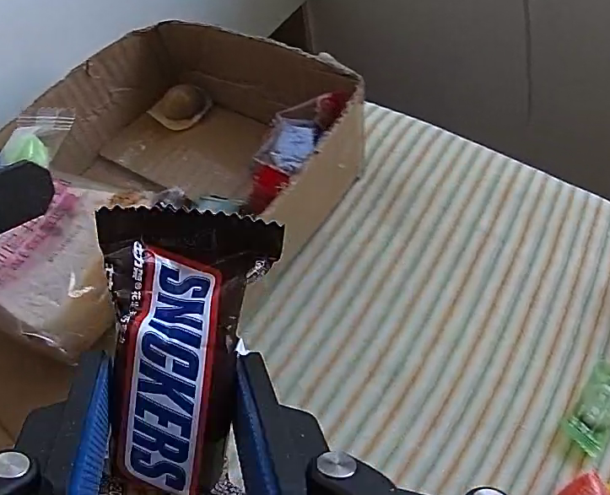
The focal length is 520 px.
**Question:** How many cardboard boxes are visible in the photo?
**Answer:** One cardboard box.

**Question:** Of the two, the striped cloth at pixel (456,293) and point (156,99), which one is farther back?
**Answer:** Point (156,99)

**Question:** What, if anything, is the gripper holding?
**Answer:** The gripper is holding a Snickers bar in its wrapper.

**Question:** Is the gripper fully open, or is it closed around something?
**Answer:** Closed around an object.

